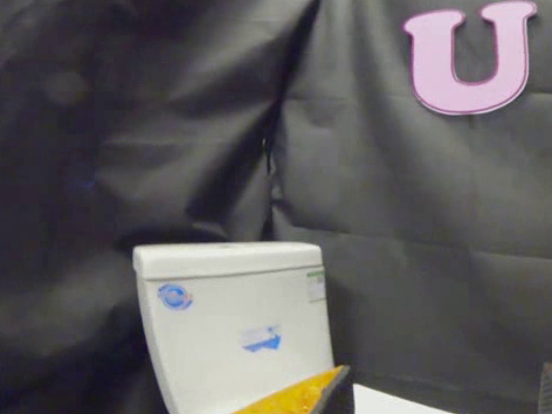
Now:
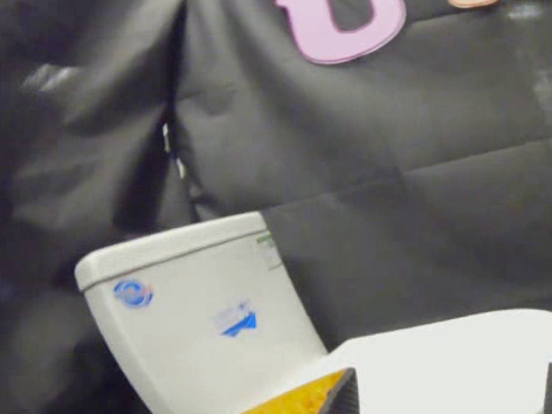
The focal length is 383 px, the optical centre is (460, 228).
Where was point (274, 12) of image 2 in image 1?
[399, 36]
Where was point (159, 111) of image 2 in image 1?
[265, 106]
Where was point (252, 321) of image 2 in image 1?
[276, 343]
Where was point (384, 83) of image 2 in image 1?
[484, 151]
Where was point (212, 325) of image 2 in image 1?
[238, 339]
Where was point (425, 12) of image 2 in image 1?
[548, 84]
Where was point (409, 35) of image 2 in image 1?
[526, 106]
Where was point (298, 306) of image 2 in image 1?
[326, 340]
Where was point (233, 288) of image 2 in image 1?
[269, 312]
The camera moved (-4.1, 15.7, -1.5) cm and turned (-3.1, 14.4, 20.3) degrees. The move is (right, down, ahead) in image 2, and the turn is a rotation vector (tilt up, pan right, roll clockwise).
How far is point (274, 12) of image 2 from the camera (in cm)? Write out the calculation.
In image 1: (399, 36)
Lens distortion: too large to triangulate
Depth ≈ 70.5 cm
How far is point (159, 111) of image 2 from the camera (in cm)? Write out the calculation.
In image 1: (265, 106)
Lens distortion: too large to triangulate
Depth ≈ 63.7 cm
